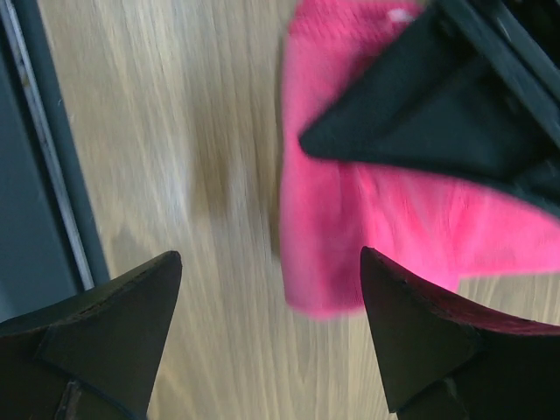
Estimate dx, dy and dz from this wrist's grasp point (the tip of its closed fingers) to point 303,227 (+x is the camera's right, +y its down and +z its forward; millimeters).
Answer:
(16, -12, 31)

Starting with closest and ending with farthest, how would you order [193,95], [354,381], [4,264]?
[193,95]
[4,264]
[354,381]

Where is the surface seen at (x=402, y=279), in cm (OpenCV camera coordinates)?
(3.7, 2.0, 10.5)

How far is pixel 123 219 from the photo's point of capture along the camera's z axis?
0.190 m

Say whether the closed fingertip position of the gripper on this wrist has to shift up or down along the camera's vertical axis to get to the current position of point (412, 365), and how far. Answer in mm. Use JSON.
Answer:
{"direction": "down", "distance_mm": 21}

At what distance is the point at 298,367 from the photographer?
0.758ft

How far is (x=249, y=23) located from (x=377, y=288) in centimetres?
13.0

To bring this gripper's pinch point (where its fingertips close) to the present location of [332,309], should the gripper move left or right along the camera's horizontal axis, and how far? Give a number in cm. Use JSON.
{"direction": "right", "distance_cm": 3.3}

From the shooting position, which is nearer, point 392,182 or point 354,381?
point 392,182

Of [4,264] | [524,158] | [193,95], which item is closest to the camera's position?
[524,158]

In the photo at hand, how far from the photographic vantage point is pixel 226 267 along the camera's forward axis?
20.3 centimetres

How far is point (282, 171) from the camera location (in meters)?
0.182

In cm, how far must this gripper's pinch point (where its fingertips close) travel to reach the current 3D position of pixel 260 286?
6.5

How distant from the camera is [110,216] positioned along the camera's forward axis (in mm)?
189

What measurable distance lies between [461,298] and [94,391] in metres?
0.094

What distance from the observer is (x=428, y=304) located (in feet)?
0.282

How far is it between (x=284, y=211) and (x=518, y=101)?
111mm

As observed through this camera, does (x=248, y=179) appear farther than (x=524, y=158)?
Yes

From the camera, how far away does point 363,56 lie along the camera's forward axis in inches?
6.33

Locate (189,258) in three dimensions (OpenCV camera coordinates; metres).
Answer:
(-0.053, 0.026, 0.200)

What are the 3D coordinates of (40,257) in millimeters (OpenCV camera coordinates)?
(-137, 26, 194)

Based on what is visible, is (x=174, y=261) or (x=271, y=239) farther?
(x=271, y=239)

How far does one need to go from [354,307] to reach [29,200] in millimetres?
185

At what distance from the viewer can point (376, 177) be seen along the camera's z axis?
0.574 feet

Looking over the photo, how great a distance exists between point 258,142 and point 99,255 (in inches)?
4.41

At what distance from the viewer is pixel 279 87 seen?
17.0 cm

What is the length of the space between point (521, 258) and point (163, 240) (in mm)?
213
